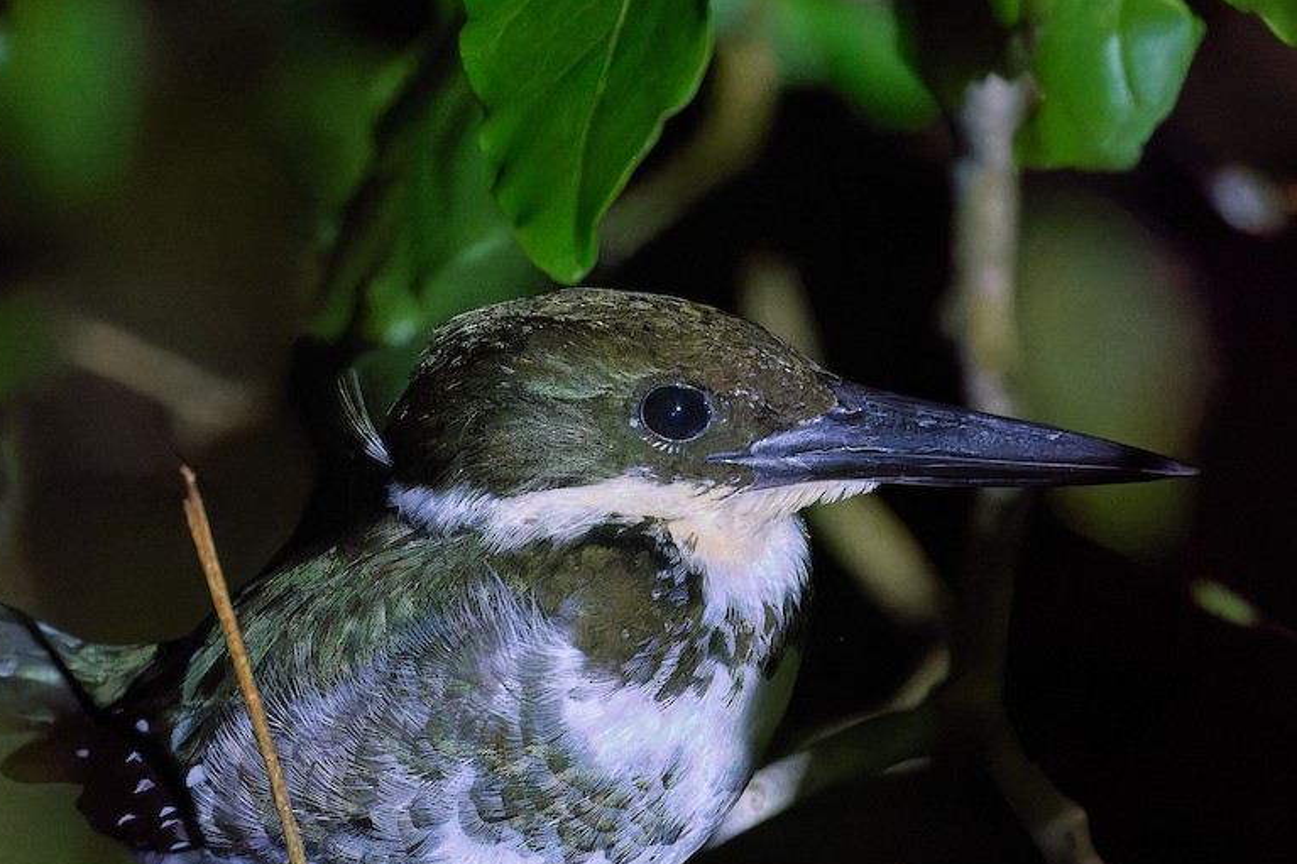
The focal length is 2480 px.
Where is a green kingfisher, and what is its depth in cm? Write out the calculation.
Location: (491, 634)
Endpoints: (65, 776), (1171, 462)
Size in the image = √((1171 − 65)² + (776 − 462)²) = 1150 px
Actual size ≈ 13.9 cm
Depth = focal length × actual size / size in the image = 2480 × 13.9 / 1150 = 30.0 cm
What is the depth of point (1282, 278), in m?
0.345
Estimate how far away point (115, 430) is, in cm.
37.3
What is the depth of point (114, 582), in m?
0.357
